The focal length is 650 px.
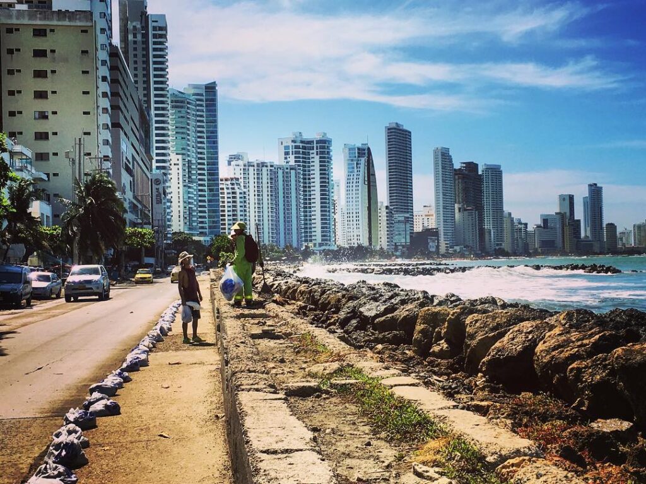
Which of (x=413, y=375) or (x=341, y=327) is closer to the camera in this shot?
(x=413, y=375)

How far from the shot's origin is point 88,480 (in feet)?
15.3

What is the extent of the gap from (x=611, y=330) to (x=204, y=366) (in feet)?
18.6

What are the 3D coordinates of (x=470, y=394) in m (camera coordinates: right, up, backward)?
(1.58, -1.62, -6.89)

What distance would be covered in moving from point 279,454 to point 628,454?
2.57 meters

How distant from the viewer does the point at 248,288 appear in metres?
13.9

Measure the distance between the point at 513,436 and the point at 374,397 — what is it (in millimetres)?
1600

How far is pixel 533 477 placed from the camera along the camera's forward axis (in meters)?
3.28

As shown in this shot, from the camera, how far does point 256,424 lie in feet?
13.1

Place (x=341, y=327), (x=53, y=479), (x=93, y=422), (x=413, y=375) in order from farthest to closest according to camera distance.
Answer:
(x=341, y=327)
(x=413, y=375)
(x=93, y=422)
(x=53, y=479)

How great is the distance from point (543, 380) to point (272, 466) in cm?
414

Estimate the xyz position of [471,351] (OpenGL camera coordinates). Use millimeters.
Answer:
(1862, -1376, -8109)

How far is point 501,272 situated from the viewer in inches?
2714

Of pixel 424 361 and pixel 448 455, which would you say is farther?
pixel 424 361

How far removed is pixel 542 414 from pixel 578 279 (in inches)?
1802

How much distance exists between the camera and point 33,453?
538 cm

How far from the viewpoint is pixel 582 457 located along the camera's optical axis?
4.40 m

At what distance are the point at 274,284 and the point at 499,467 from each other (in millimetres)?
25824

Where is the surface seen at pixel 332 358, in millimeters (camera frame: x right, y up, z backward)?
(112, -1336, -7406)

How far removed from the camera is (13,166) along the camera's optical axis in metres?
62.3

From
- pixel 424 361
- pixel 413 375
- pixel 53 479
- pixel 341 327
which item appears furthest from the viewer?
pixel 341 327

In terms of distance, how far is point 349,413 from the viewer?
496 centimetres

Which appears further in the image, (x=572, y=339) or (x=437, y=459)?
(x=572, y=339)
